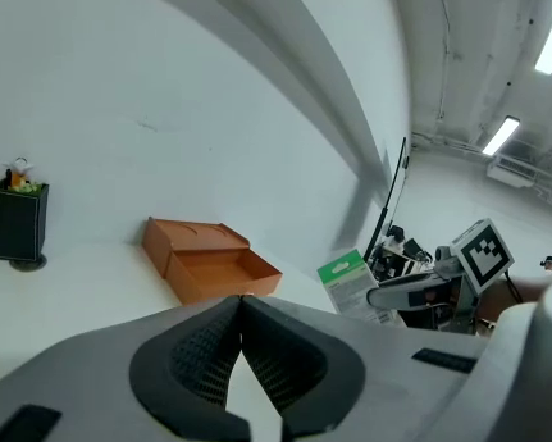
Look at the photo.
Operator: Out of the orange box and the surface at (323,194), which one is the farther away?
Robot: The surface at (323,194).
